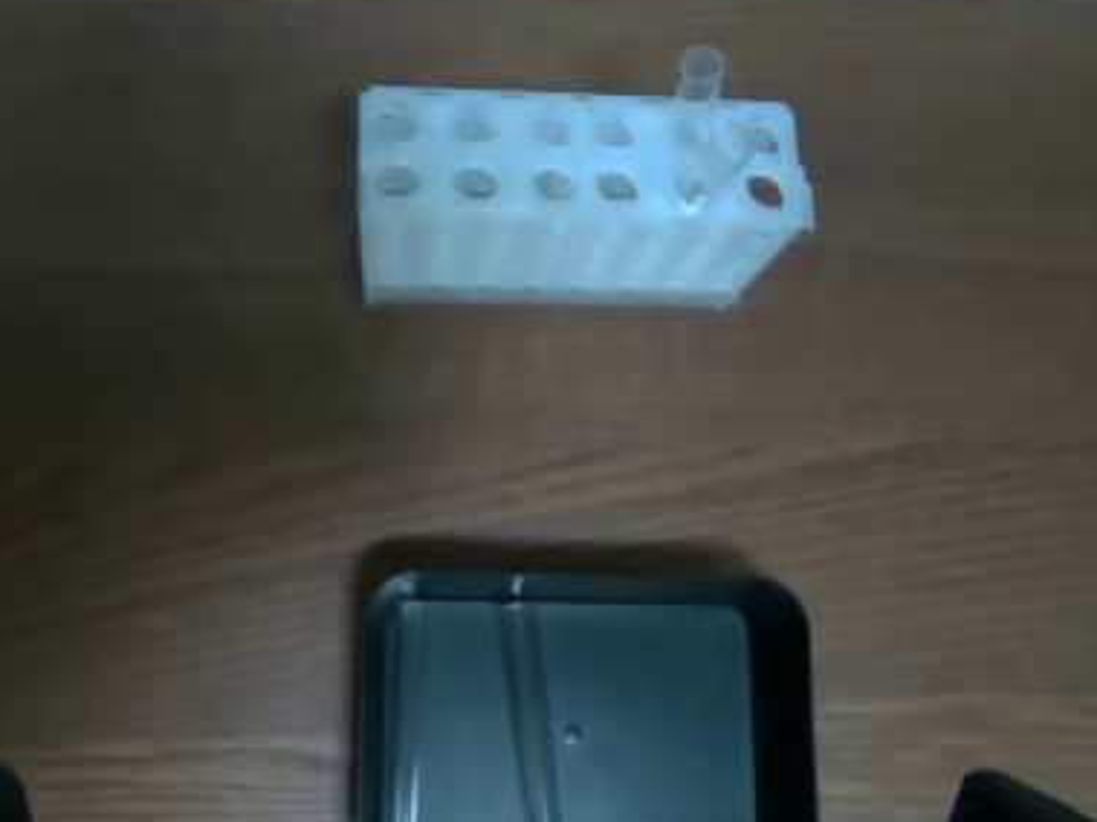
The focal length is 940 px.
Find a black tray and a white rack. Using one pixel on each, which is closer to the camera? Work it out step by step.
Black tray: pixel (583, 739), depth ≈ 40.8 cm
White rack: pixel (560, 204), depth ≈ 36.7 cm
Compare the depths: 36.7 < 40.8
Closer to the camera: white rack
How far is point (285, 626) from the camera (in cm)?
40.7
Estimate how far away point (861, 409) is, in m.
0.458
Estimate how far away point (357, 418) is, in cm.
43.1
